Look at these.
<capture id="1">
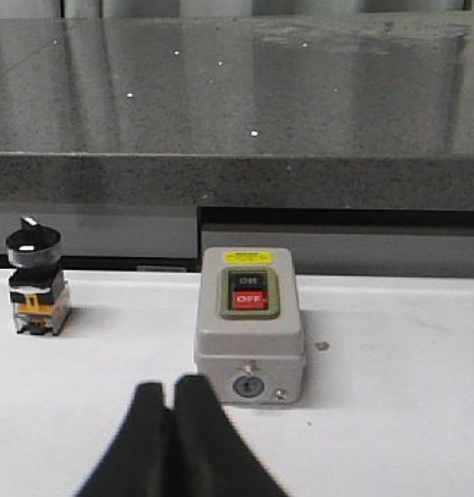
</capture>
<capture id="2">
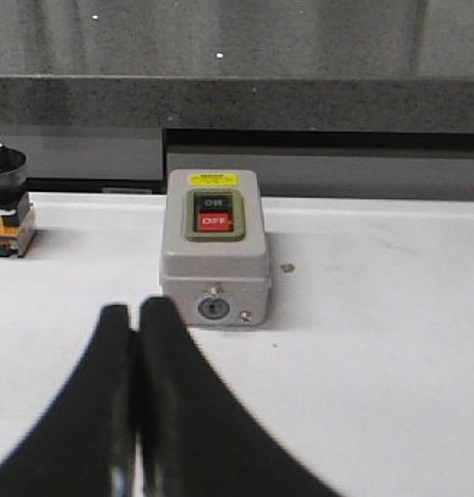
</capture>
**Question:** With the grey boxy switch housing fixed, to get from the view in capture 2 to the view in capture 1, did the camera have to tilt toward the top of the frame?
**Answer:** Yes

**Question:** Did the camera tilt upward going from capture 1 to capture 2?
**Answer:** No

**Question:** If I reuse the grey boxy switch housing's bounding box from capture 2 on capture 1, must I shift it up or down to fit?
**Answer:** Down

